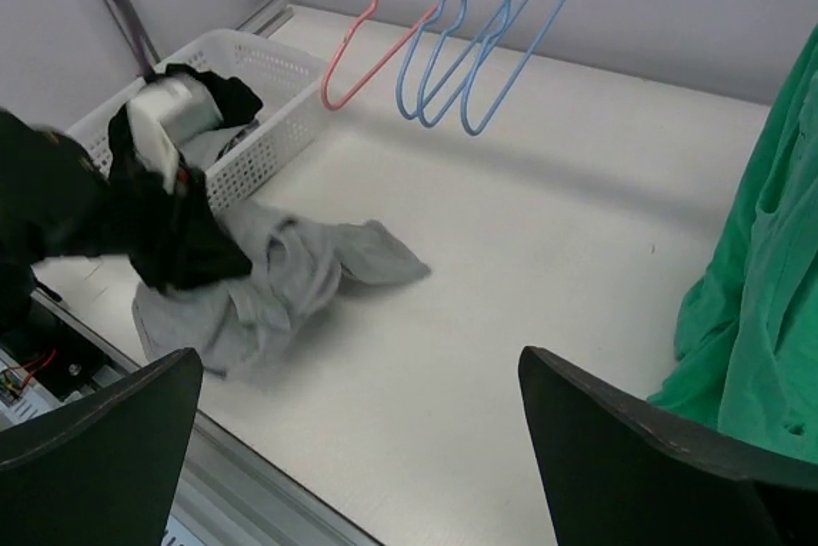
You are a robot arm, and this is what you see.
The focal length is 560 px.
The grey garment near x=239, y=322 is out of line with the gripper, and to fix that it must be moved in the image to the right.
From the camera's view, the cloth near x=743, y=379 is located, with respect to the hand, on the right.
Along the camera's depth axis, the grey garment near x=239, y=322 relative to the cloth near x=743, y=379 is farther.
